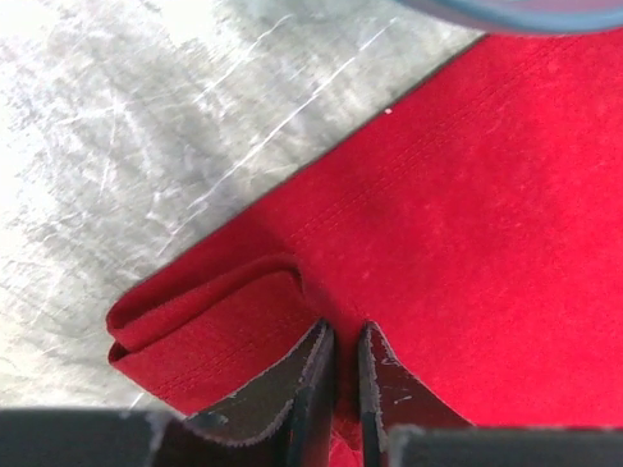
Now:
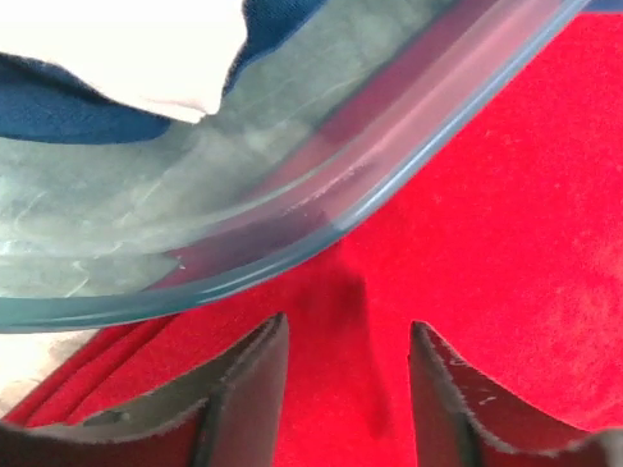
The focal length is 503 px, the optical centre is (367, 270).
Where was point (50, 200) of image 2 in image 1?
[293, 21]
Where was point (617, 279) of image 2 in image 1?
out of view
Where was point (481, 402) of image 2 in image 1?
on the gripper
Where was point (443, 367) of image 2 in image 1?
on the gripper
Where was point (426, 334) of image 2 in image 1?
on the gripper
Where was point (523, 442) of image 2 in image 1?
on the gripper
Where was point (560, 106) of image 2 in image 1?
out of view
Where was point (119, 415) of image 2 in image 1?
on the gripper
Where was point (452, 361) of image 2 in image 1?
on the gripper
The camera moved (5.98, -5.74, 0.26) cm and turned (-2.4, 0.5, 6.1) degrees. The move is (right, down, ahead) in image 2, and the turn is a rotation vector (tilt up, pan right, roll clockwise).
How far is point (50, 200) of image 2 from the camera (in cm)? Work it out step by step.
Same point in image 1: (293, 21)
Lens distortion: small
Without the rotation = (293, 21) rotated by (2.4, -0.5, -6.1) degrees = (259, 4)
Shift in x = 259 - 50 = 209 px
Pixels from centre = 259 - 367 = -108 px
Depth = (focal length · move right - pixels from centre · move ahead) / shift = (503 · 5.98 - (-108) · 0.26) / 209 = (3007.94 - (-28.08)) / 209 = 3036.02 / 209 = 14.5 cm
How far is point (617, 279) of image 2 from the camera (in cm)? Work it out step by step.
Same point in image 1: out of view, so can't triangulate
Estimated depth ≈ 28.8 cm
